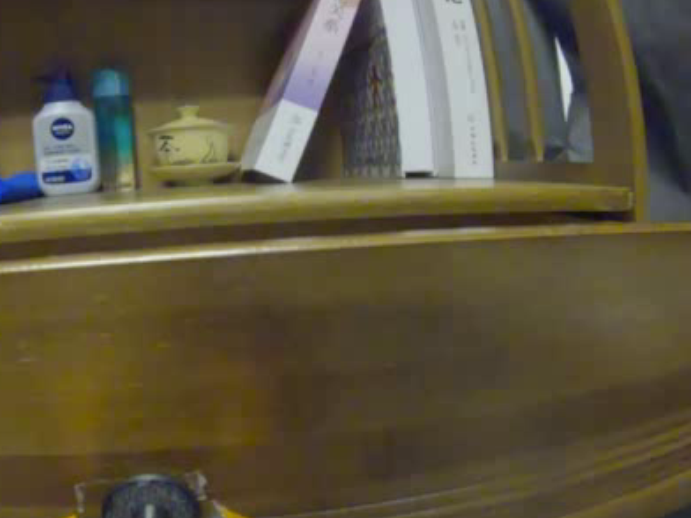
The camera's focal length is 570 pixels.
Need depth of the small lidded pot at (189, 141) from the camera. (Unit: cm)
Approximately 48.8 cm
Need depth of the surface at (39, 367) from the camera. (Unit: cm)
Approximately 12.8 cm
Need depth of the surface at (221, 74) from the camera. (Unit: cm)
Approximately 56.7 cm
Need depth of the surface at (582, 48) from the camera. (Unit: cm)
Approximately 31.1 cm
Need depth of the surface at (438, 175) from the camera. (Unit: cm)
Approximately 46.0 cm
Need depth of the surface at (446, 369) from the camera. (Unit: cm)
Approximately 16.7 cm
